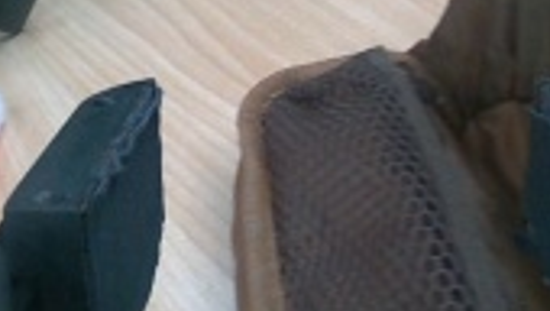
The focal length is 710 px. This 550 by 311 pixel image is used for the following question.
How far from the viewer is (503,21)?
23.1 centimetres

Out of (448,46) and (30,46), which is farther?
(30,46)

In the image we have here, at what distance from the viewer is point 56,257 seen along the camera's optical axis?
7.1 centimetres

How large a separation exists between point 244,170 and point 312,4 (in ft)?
0.51

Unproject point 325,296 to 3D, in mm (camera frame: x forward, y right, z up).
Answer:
(171, 12, -33)

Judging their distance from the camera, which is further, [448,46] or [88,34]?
[88,34]

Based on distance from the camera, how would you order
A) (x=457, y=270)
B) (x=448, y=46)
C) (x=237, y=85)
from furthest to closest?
(x=237, y=85)
(x=448, y=46)
(x=457, y=270)

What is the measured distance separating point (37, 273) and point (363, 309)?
4.06 inches

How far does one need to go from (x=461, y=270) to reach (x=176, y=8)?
9.40 inches

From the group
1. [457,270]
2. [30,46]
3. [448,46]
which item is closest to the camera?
[457,270]

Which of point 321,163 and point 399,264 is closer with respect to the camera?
point 399,264

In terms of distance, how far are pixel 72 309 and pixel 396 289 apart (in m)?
0.10

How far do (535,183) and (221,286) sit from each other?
0.15 metres

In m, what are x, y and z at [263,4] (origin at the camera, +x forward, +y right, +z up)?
(0.347, -0.006, 0.075)

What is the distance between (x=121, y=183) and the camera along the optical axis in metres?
0.08

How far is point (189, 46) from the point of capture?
0.33 metres

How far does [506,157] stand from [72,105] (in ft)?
0.59

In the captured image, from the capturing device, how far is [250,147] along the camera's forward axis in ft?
0.71

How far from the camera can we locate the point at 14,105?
12.23 inches

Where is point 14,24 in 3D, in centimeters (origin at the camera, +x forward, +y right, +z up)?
(34.2, -12.8, 6.4)

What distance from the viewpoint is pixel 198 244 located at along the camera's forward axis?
0.24 metres

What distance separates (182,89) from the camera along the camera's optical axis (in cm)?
30.6

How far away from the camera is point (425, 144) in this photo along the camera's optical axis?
7.32 inches
